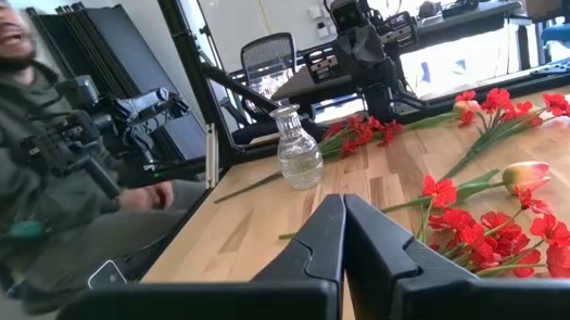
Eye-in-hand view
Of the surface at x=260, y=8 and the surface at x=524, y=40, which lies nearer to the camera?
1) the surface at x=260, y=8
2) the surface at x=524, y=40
2) the surface at x=524, y=40
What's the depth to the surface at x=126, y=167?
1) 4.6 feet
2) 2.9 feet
2) 2.9 feet
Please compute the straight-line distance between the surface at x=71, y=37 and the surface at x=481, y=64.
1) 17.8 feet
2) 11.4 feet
2) 11.4 feet
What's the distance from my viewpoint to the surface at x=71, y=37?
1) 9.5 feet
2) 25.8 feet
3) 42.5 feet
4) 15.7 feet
1) 9.5 feet
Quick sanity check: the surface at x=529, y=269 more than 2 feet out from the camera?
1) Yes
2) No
2) No
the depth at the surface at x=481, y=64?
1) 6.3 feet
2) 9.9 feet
2) 9.9 feet
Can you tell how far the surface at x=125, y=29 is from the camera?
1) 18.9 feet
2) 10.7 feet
2) 10.7 feet
